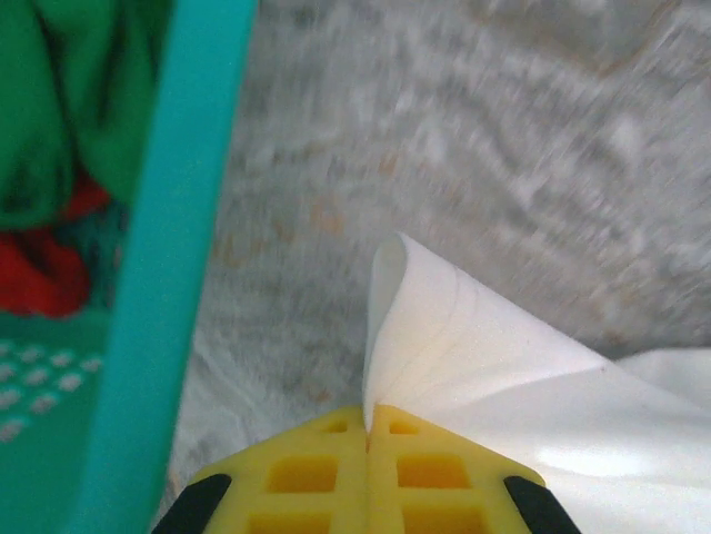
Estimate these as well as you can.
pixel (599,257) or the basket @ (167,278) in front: the basket @ (167,278)
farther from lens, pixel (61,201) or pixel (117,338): pixel (61,201)
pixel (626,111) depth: 196 mm
